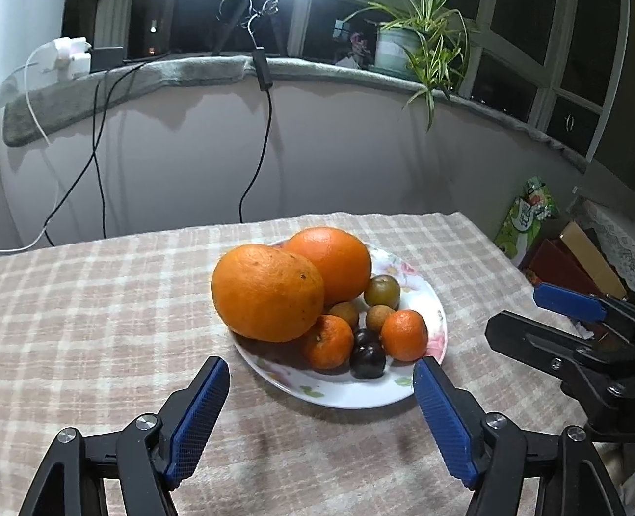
1. Let me know the depth of the checked cloth at (82, 323). Report lengths in mm.
205
2. what is distance of the spot at pixel (160, 314) to the camera
Report lengths in mm.
233
3. which is nearer, the spot at pixel (514, 288) or the spot at pixel (120, 398)
spot at pixel (120, 398)
4. Estimate the camera's range to the spot at pixel (334, 205). Report lengths in mm.
578
5. From where the camera is, is the spot at pixel (346, 283) the more distant one compared to the spot at pixel (304, 61)? Yes or no?
No.
6. Distance of the spot at pixel (337, 256) relative to the checked cloth at (82, 323) in mm?
235
7. Depth estimate for the spot at pixel (337, 256), please. Report lengths in mm.
231
